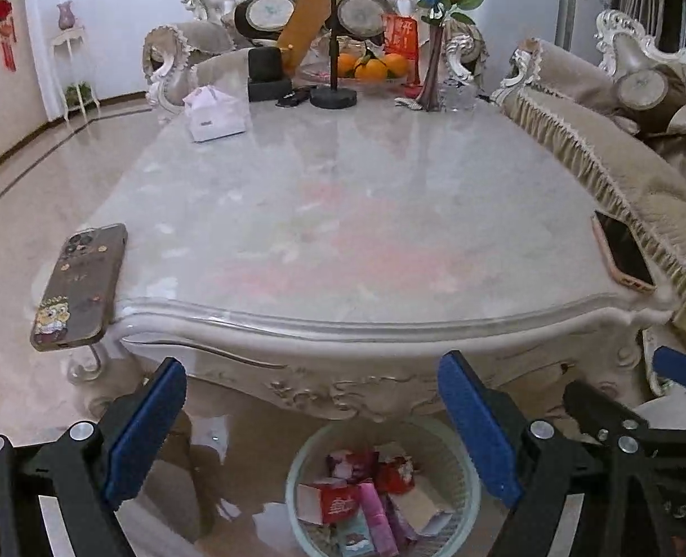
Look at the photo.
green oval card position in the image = Not found
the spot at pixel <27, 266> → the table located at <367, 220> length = 141.4 cm
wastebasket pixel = <466, 491>
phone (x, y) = <83, 288>
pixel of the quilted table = No quilted table visible
